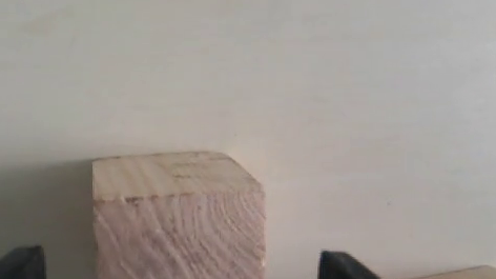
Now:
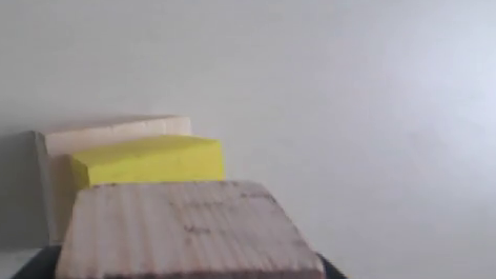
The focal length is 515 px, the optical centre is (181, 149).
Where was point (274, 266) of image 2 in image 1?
moved
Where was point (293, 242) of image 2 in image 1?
moved
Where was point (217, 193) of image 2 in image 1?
moved
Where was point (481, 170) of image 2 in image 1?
out of view
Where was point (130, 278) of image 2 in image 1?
moved
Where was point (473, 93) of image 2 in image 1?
out of view
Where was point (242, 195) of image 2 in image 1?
moved
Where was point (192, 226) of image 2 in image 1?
moved
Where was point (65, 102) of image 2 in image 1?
[366, 252]
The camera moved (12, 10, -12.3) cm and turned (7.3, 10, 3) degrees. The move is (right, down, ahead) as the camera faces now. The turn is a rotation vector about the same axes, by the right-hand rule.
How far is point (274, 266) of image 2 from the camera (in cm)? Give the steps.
Same point in image 1: it moved, so can't triangulate
Estimated depth ≈ 9.1 cm
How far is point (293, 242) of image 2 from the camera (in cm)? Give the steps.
Same point in image 1: it moved, so can't triangulate
Estimated depth ≈ 10.1 cm
